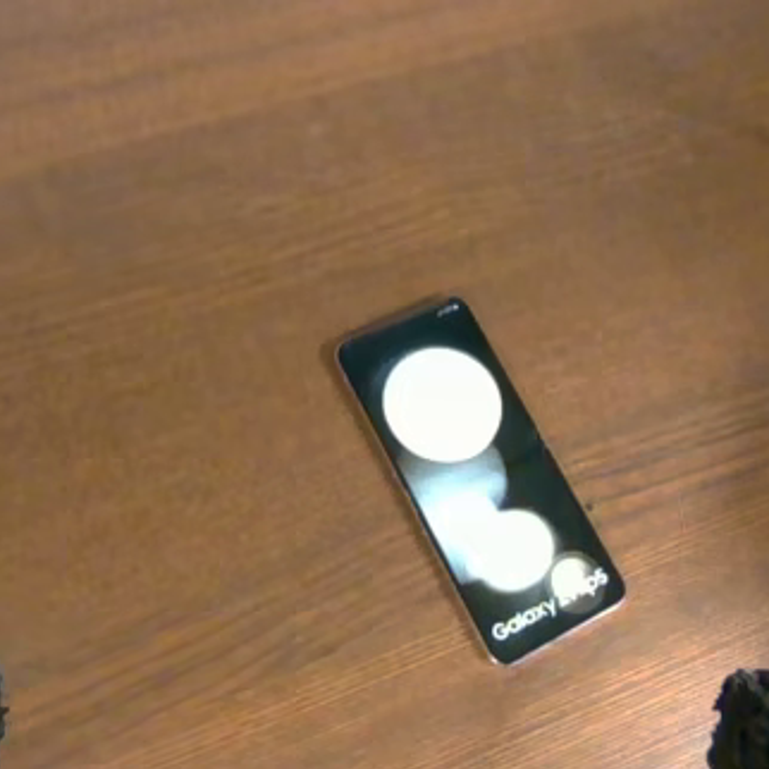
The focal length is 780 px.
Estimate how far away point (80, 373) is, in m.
0.358
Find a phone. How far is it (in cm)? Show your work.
Pixel: (540, 583)
Edge pixels: (401, 318), (563, 632)
Size in the image = √((563 − 401)² + (632 − 318)²) = 353 px
Actual size ≈ 16.3 cm
Distance from the camera = focal length × actual size / size in the image = 780 × 16.3 / 353 = 36.0 cm
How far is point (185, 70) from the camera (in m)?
0.413
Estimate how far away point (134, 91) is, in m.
0.405
